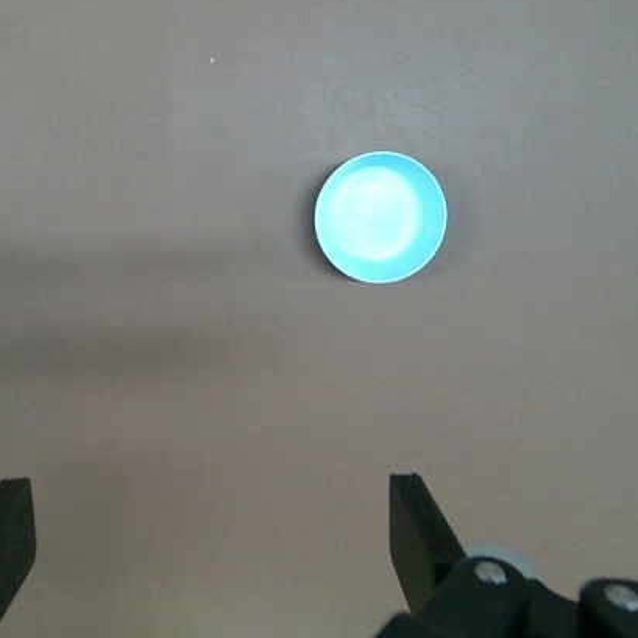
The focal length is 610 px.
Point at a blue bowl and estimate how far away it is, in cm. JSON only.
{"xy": [381, 216], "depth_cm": 58.5}
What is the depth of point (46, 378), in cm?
63.0
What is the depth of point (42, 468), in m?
0.65
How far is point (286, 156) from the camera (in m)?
0.59
